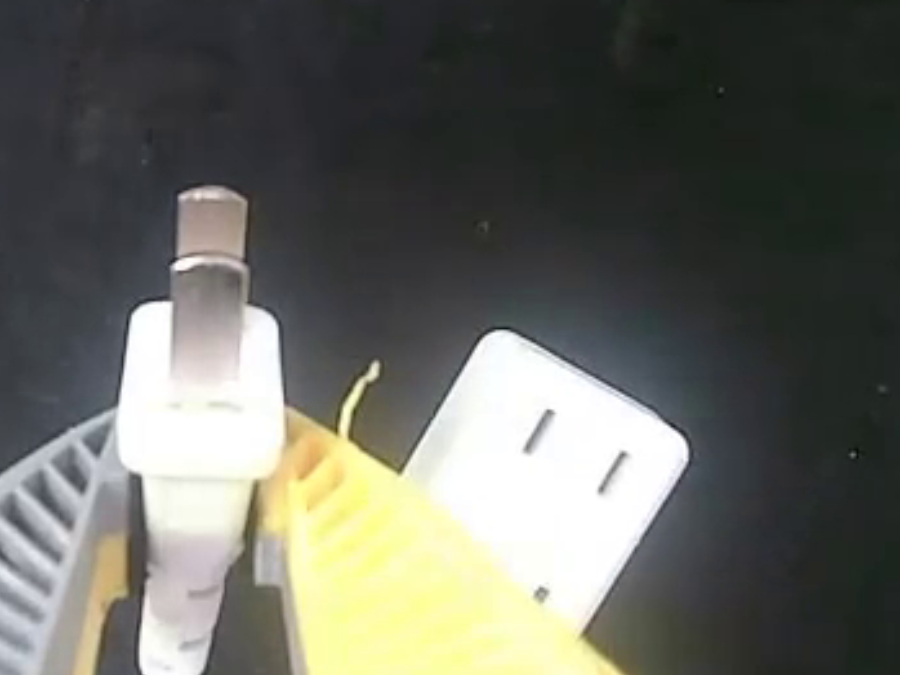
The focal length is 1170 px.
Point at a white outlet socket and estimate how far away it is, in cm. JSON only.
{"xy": [545, 465], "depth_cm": 16.3}
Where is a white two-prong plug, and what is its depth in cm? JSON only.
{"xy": [199, 403], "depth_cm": 11.4}
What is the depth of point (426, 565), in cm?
10.5
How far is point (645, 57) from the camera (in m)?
0.184
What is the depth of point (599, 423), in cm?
16.4
